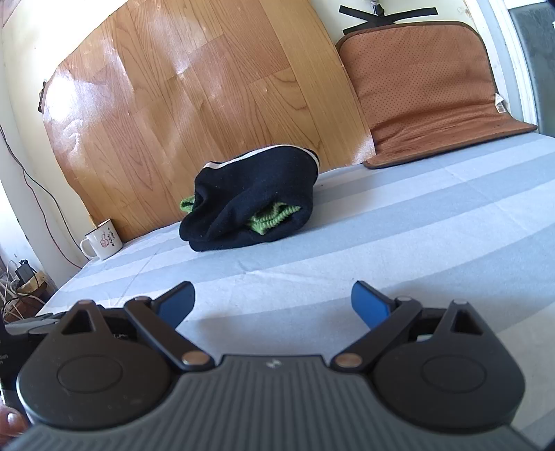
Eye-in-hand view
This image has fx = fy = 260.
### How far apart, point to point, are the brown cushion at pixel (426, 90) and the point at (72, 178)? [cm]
Roughly 89.5 centimetres in a straight line.

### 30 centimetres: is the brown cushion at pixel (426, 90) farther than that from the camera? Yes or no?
Yes

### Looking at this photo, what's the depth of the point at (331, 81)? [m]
0.412 metres, roughly.

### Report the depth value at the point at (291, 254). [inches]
About 10.1 inches.

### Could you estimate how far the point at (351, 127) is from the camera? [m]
Approximately 0.453 metres.

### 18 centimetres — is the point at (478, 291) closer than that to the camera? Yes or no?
Yes

